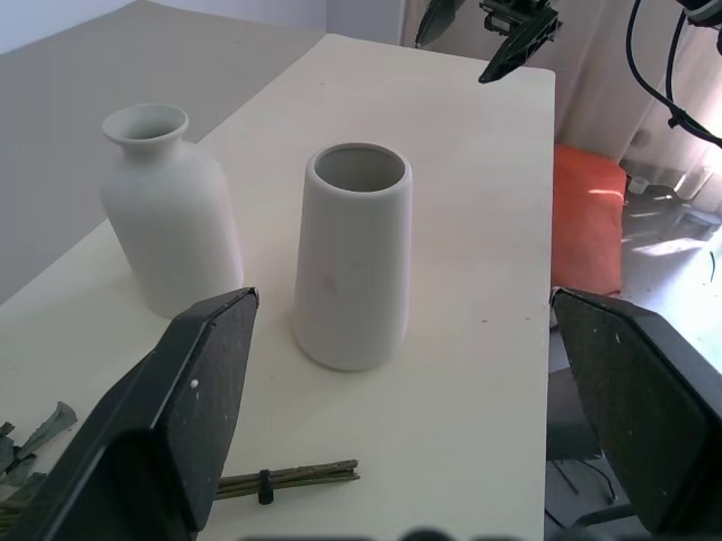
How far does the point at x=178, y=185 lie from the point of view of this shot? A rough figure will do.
27 cm
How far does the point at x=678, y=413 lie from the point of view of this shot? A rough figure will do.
6 cm
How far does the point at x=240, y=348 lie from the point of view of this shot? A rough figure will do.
9 cm
